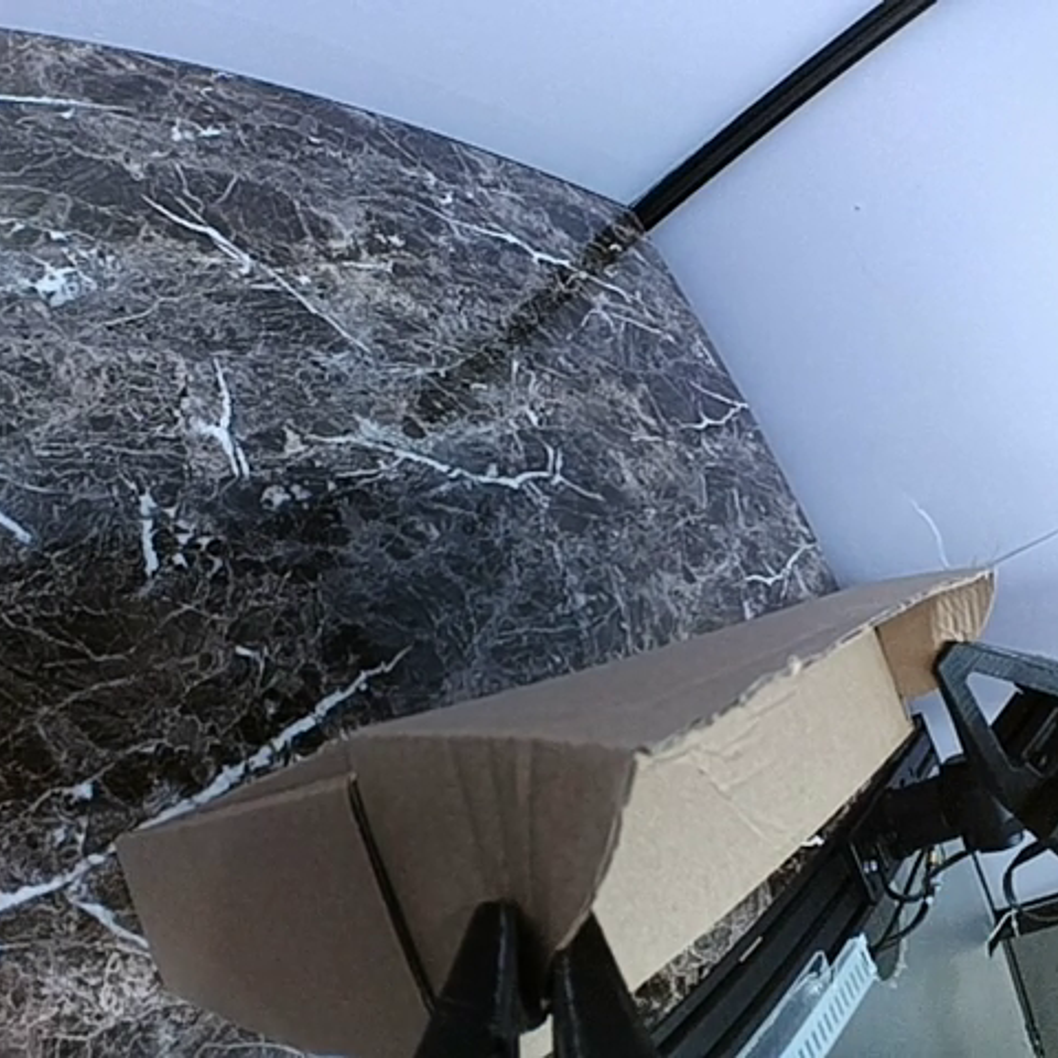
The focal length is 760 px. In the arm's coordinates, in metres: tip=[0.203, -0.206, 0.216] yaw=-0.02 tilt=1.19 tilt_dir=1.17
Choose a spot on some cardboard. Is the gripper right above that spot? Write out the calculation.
Cardboard: pixel (560, 816)
Spot straight below the gripper: (335, 948)
Gap right in the picture ≈ -0.012 m, ignoring height (the point only appears right of the landing spot because of the viewpoint)
Gap up in the picture ≈ 0.013 m
Picture right, in the arm's axes = (cos(yaw), sin(yaw)) = (cos(-0.02), sin(-0.02)) = (1.000, -0.020)
Picture up, in the arm's axes = (-sin(yaw), cos(yaw)) = (0.020, 1.000)
Move = gap right · picture right + gap up · picture up = -0.012 · (1.000, -0.020) + 0.013 · (0.020, 1.000) = (-0.012, 0.013) m
New position = tip + move = (0.203, -0.206) + (-0.012, 0.013) = (0.191, -0.193) m
Distance to move = √((-0.012)² + 0.013²) = 0.018 m
Lined up (within 0.02 m)? 0.018 < 0.02, so yes
